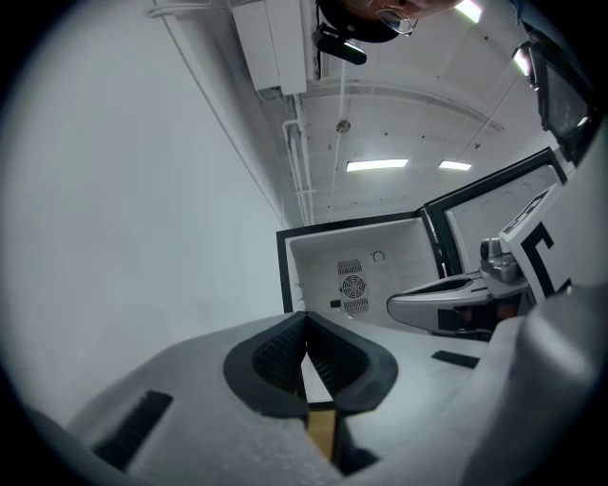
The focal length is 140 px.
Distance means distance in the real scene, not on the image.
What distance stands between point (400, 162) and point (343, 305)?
3.045 metres

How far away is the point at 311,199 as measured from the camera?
3172 millimetres

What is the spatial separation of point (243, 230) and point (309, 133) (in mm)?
2545

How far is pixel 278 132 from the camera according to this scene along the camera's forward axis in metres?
2.080

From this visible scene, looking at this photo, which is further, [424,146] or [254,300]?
[424,146]

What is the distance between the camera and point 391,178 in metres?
3.856

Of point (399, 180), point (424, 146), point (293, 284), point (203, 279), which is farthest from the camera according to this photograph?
point (399, 180)

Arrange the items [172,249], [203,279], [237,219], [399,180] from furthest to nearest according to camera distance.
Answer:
[399,180]
[237,219]
[203,279]
[172,249]

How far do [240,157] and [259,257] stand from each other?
36.28 inches

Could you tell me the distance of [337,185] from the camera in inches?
157.45

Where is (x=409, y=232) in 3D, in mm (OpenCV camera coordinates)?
(320, -32, 381)

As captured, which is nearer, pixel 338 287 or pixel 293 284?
pixel 293 284

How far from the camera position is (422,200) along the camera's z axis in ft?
16.467

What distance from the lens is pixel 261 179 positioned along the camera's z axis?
5.326ft

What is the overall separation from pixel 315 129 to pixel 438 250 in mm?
3023

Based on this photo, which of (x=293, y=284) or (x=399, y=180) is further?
(x=399, y=180)

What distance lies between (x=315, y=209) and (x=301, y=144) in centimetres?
344.9

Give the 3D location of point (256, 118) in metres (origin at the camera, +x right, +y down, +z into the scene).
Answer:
(-0.673, -1.714, 1.550)

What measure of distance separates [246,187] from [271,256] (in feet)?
2.622

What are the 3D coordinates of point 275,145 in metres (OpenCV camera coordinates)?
(-0.555, -1.797, 2.335)

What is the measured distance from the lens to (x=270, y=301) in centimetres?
128.4

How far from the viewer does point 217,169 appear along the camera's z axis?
729mm

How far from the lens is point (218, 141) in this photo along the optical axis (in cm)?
73.8
